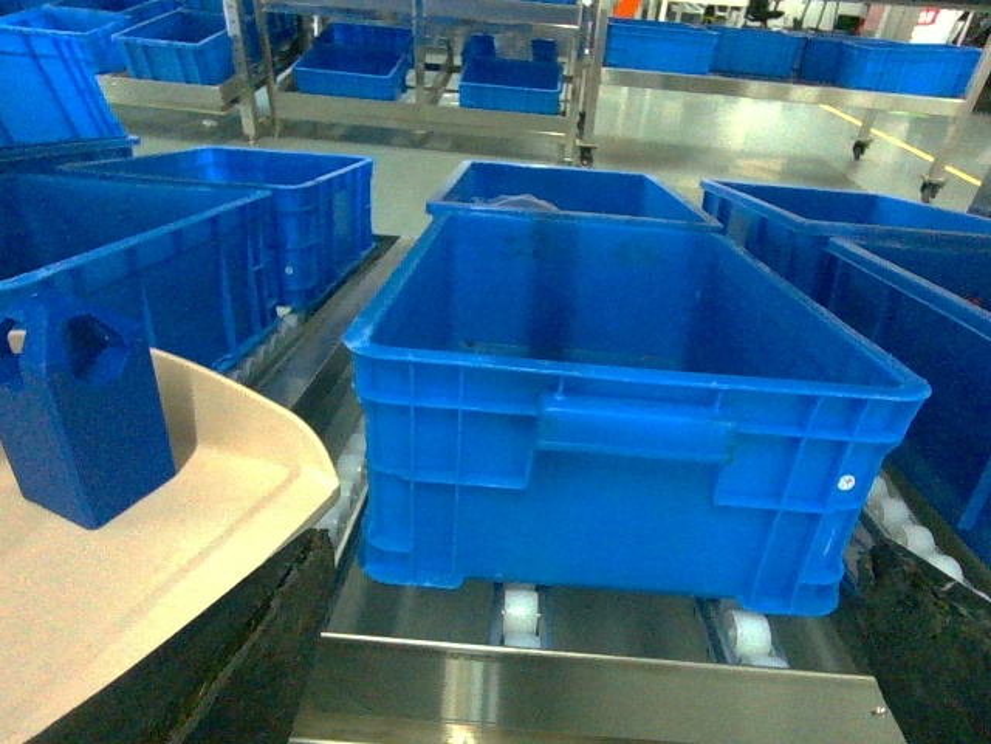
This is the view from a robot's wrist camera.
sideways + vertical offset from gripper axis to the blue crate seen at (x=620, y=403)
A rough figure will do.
Shift 5cm right and 10cm down.

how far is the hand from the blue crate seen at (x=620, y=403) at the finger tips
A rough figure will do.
24cm in a straight line.

